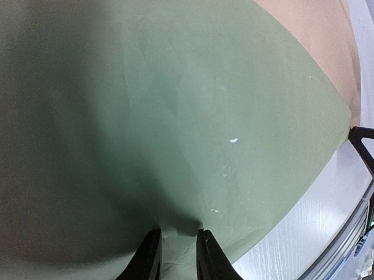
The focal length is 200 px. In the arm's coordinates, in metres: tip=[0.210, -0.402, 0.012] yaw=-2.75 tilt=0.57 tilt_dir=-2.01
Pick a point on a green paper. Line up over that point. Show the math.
Green paper: at (204, 117)
Spot straight below the gripper: (173, 226)
Offset right in the picture ≈ 0.018 m
Offset up in the picture ≈ 0.062 m
Picture right, in the arm's axes = (cos(yaw), sin(yaw)) = (cos(-2.75), sin(-2.75)) = (-0.924, -0.382)
Picture up, in the arm's axes = (-sin(yaw), cos(yaw)) = (0.382, -0.924)
Move = offset right × picture right + offset up × picture up = 0.018 × (-0.924, -0.382) + 0.062 × (0.382, -0.924) = (0.007, -0.064) m
Goal = tip + move = (0.210, -0.402) + (0.007, -0.064) = (0.217, -0.466) m
Length of the move = √(0.007² + (-0.064)²) = 0.064 m
Already lined up (within 0.02 m)? 0.064 ≥ 0.02, so no
